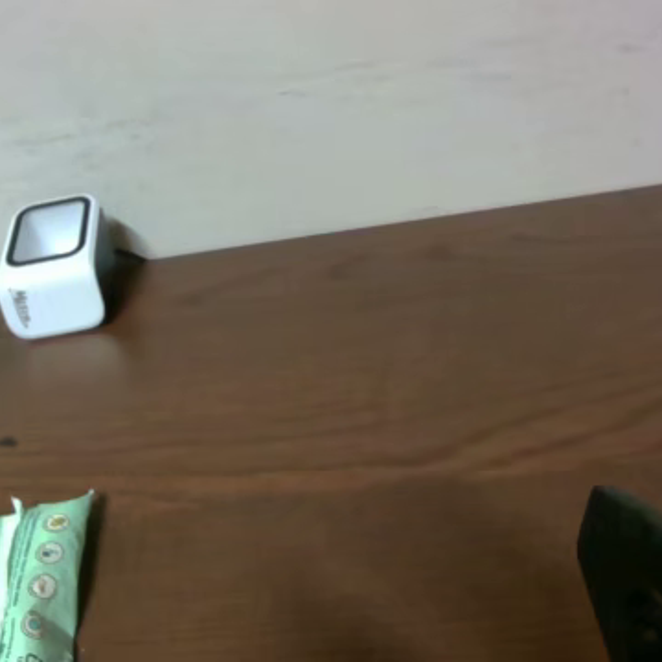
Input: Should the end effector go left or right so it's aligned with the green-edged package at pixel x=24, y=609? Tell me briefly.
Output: Left.
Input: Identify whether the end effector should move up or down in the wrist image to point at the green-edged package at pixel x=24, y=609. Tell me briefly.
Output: Down, in the image.
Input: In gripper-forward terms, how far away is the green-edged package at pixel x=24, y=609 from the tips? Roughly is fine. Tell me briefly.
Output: 114 mm along the approach axis.
